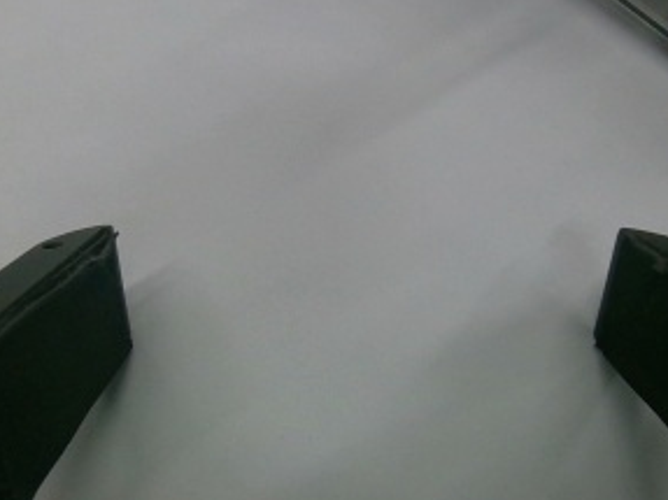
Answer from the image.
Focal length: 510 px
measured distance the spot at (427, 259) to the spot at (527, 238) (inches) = 0.9
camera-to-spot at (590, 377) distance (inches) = 3.8
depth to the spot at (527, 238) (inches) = 4.3
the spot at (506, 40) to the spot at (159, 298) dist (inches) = 4.2
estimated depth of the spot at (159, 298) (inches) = 4.0
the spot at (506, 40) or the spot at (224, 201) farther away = spot at (506, 40)
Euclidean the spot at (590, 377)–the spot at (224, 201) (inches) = 3.2
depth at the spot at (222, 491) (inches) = 3.4
